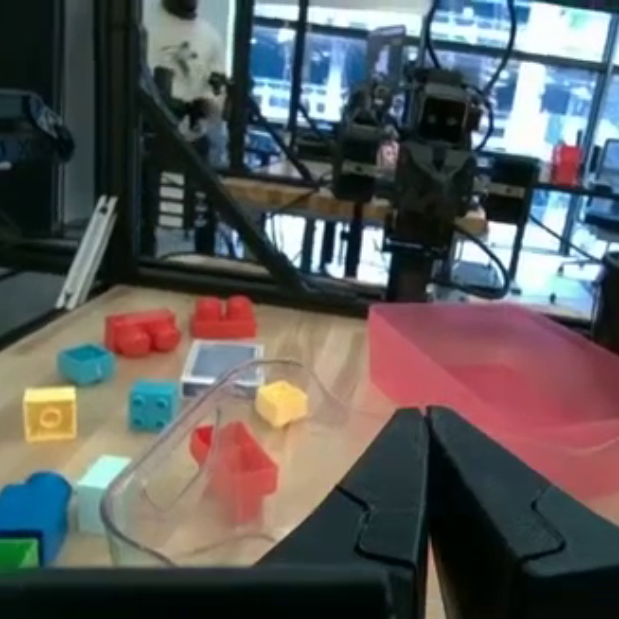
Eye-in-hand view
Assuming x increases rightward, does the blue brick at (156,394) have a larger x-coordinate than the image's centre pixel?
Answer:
no
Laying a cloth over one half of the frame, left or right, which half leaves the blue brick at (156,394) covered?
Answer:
left
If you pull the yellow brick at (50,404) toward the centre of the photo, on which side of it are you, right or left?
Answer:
right
